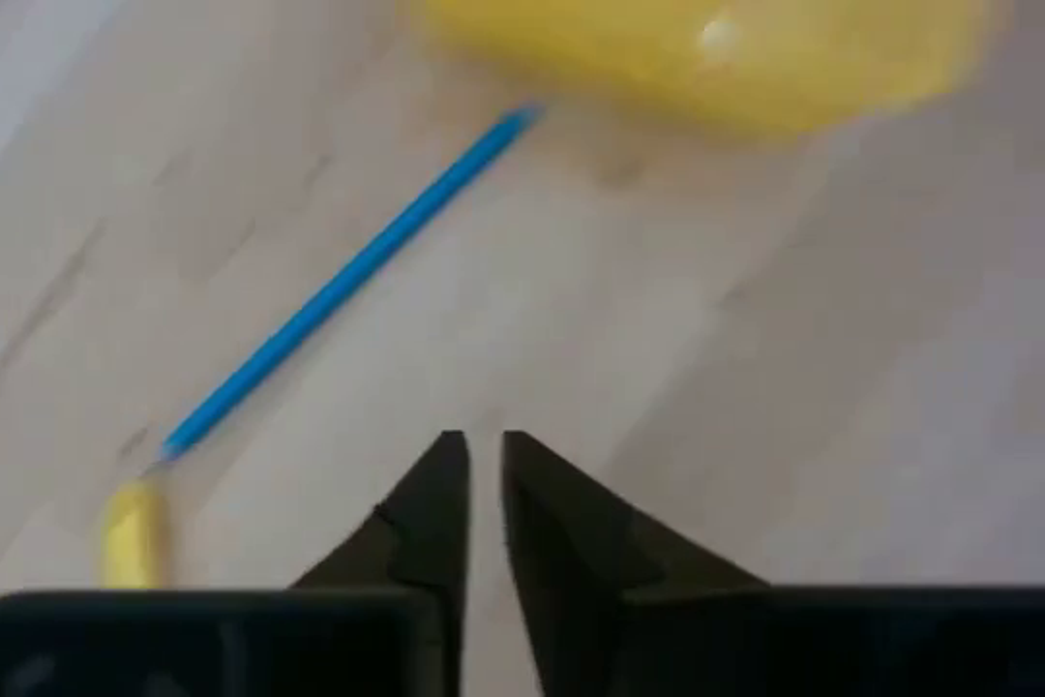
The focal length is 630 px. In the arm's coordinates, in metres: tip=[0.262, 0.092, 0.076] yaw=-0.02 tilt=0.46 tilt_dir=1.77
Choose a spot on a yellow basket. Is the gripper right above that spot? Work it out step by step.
Yellow basket: pixel (771, 66)
Spot straight below the gripper: (495, 441)
Offset right in the image ≈ 0.067 m
Offset up in the image ≈ 0.089 m
Image right, in the arm's axes = (cos(yaw), sin(yaw)) = (cos(-0.02), sin(-0.02)) = (1.000, -0.020)
Image up, in the arm's axes = (-sin(yaw), cos(yaw)) = (0.020, 1.000)
Move = offset right · image right + offset up · image up = 0.067 · (1.000, -0.020) + 0.089 · (0.020, 1.000) = (0.069, 0.088) m
Goal = tip + move = (0.262, 0.092) + (0.069, 0.088) = (0.331, 0.180) m
Length of the move = √(0.069² + 0.088²) = 0.112 m
Lined up (within 0.02 m)? 0.112 ≥ 0.02, so no
